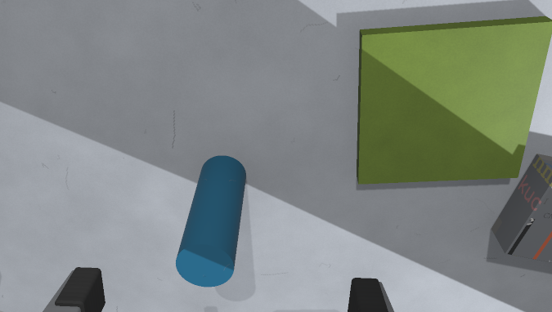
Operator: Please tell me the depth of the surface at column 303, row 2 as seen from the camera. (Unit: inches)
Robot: about 9.3 inches
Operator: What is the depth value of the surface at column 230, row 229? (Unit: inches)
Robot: about 9.2 inches
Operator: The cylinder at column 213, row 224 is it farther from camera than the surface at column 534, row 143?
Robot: no
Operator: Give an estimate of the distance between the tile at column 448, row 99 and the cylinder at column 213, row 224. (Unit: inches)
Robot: about 5.4 inches
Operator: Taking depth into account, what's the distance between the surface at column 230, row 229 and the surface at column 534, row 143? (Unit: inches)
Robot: about 7.0 inches
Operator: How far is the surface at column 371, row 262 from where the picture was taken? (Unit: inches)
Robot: about 12.8 inches
